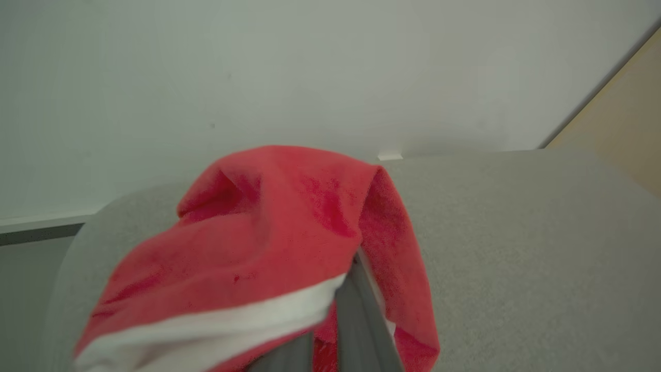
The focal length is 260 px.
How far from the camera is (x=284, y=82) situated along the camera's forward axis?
406 mm

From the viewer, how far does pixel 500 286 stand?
0.673ft

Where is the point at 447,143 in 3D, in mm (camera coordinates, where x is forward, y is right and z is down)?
(623, 294, -155)

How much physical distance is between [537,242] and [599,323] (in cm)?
8.2

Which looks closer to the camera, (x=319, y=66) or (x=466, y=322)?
(x=466, y=322)

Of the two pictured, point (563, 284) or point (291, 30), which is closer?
point (563, 284)

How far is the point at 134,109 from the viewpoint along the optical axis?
1.218 feet

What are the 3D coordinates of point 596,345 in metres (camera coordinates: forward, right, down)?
(0.180, 0.205, 0.107)

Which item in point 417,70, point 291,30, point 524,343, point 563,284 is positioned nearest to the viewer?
point 524,343

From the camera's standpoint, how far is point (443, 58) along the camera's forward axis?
1.476ft

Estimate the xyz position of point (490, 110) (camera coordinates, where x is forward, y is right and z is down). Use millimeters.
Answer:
(580, 376, -224)

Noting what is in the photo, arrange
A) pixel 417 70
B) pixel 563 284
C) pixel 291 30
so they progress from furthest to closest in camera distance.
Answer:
pixel 417 70 > pixel 291 30 > pixel 563 284

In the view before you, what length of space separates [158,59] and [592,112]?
1.071m

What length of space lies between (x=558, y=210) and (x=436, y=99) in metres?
0.319

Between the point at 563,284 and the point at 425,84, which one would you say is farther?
the point at 425,84

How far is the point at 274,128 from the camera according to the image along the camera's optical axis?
461 millimetres

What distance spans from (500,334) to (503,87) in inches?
22.39

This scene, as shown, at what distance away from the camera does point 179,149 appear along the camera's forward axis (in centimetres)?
44.1

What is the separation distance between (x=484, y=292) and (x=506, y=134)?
626mm

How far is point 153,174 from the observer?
461mm

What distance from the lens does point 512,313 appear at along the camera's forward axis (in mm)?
190

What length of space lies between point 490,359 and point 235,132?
45.8 centimetres

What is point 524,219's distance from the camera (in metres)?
0.272
